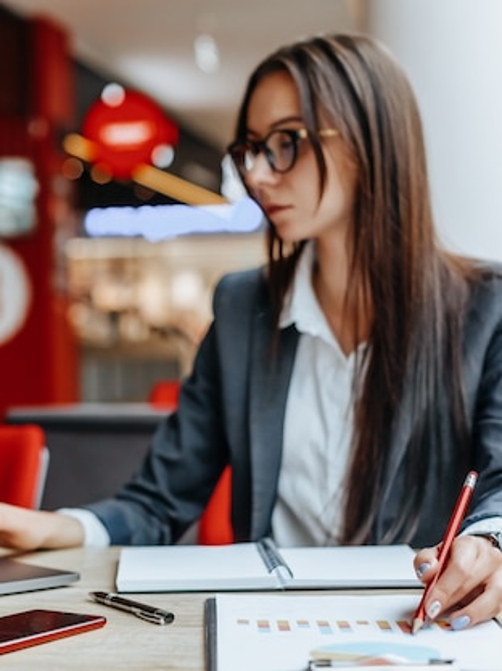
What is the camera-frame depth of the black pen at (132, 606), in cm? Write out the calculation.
Edges: (88, 593), (174, 621)
True span across the view ≈ 9.1 cm
Apparent span = √((174 − 88)² + (621 − 593)²) = 90 px
Focal length ≈ 1200 px
Depth = focal length × true span ÷ apparent span = 1200 × 9.1 ÷ 90 = 121.3 cm
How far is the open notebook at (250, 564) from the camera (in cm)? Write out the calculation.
Edges: (117, 570), (413, 562)
True span across the view ≈ 34.5 cm
Apparent span = √((413 − 117)² + (570 − 562)²) = 296 px
Depth = focal length × true span ÷ apparent span = 1200 × 34.5 ÷ 296 = 139.9 cm
